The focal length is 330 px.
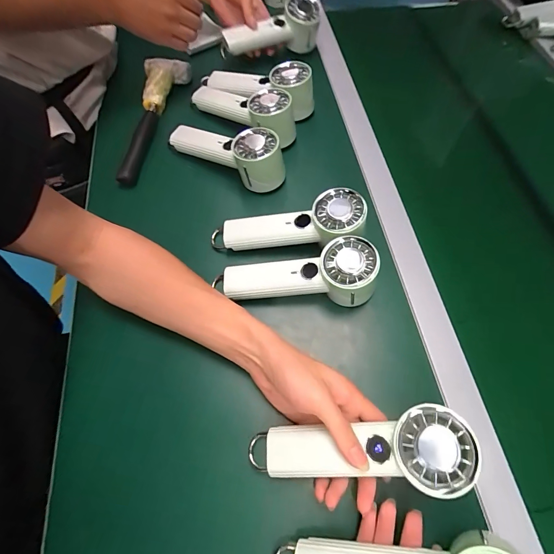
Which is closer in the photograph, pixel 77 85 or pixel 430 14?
pixel 77 85

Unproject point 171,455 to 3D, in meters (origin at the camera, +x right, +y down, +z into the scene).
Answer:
(-0.113, 0.193, 0.377)

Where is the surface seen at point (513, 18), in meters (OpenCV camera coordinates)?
(0.500, -0.548, 0.637)

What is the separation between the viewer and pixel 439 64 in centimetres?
80.4

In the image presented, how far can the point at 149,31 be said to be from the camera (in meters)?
0.438

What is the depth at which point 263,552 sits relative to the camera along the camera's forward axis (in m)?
0.312

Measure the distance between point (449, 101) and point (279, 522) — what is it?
3.447 feet

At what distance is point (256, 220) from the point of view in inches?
16.43

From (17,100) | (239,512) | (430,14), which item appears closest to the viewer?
(17,100)

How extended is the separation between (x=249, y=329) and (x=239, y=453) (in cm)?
14.0

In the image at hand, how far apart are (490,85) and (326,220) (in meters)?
0.809

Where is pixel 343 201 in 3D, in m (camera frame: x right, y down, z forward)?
(0.080, -0.091, 0.381)

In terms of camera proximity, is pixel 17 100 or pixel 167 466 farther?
pixel 167 466

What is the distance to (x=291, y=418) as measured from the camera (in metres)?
0.330

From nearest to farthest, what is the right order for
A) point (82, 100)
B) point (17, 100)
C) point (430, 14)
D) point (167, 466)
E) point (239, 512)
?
1. point (17, 100)
2. point (239, 512)
3. point (167, 466)
4. point (82, 100)
5. point (430, 14)

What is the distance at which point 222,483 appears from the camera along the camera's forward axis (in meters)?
0.355

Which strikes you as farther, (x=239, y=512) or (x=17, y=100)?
(x=239, y=512)

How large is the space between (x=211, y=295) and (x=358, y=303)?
166 millimetres

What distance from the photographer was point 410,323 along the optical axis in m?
0.392

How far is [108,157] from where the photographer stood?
555mm

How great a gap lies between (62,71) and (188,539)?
1.946 feet

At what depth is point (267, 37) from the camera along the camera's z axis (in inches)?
22.24

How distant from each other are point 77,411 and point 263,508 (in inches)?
9.07
